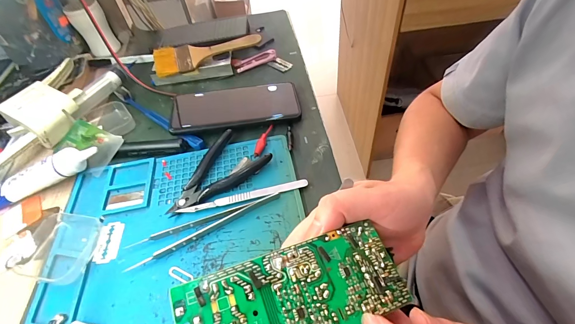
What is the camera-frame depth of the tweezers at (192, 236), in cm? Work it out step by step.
Opposite edges: (125, 272), (277, 193)
Actual size parallel to the image plane ≈ 16.7 cm
Size in pixels = √((277 - 125)² + (272 - 193)²) = 171 px
Focal length ≈ 290 px
Depth = focal length · actual size / size in pixels = 290 · 16.7 / 171 = 28.3 cm
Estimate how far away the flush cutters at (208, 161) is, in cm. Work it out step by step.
Opposite edges: (167, 213), (272, 154)
Actual size parallel to the image plane ≈ 13.5 cm
Size in pixels = √((272 - 167)² + (213 - 154)²) = 120 px
Depth = focal length · actual size / size in pixels = 290 · 13.5 / 120 = 32.6 cm
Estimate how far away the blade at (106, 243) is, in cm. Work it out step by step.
Opposite edges: (115, 221), (101, 264)
Actual size parallel to the image plane ≈ 4.4 cm
Size in pixels = √((115 - 101)² + (264 - 221)²) = 45 px
Depth = focal length · actual size / size in pixels = 290 · 4.4 / 45 = 28.4 cm
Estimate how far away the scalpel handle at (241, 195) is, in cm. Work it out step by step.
Opposite edges: (176, 212), (307, 182)
Actual size parallel to the image plane ≈ 14.0 cm
Size in pixels = √((307 - 176)² + (212 - 182)²) = 134 px
Depth = focal length · actual size / size in pixels = 290 · 14.0 / 134 = 30.3 cm
